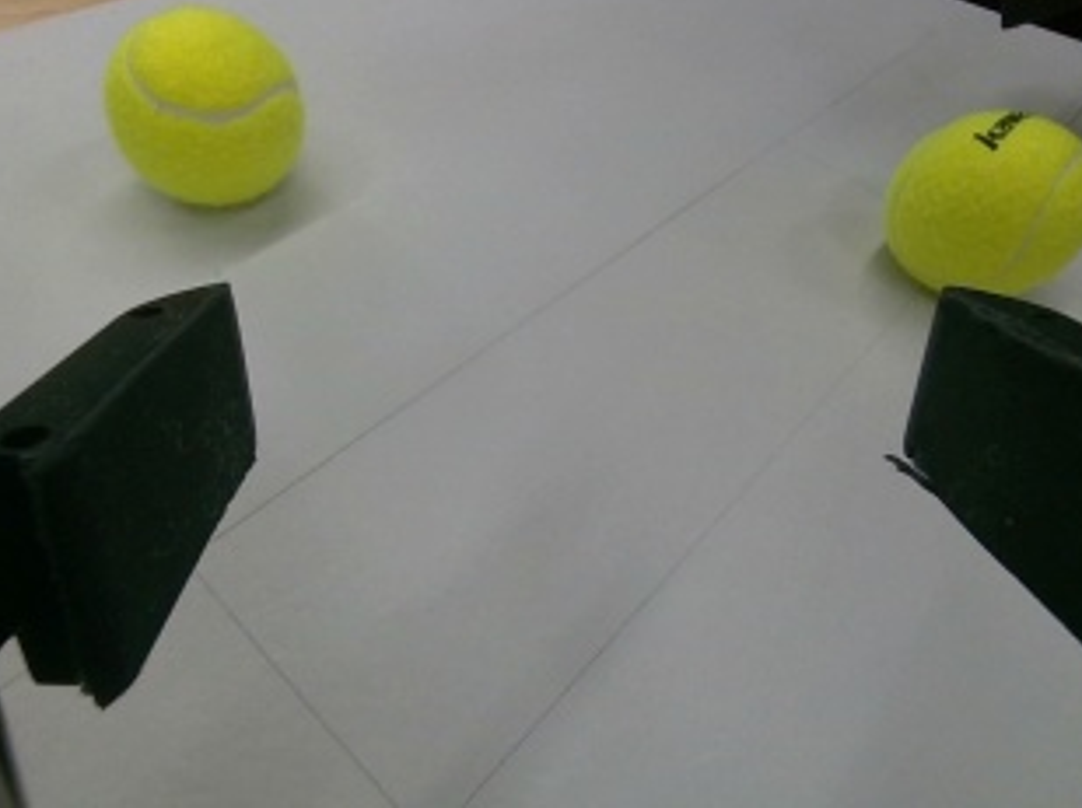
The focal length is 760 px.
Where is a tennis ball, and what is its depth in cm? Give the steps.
Location: (204, 110)
Edge pixels: (106, 106), (302, 106)
Apparent size = 302 − 106 = 196 px
Real size ≈ 6.2 cm
Distance from the camera = focal length × real size / apparent size = 760 × 6.2 / 196 = 24.0 cm
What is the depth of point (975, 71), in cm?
42.9
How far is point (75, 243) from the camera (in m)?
0.259
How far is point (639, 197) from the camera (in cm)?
31.4
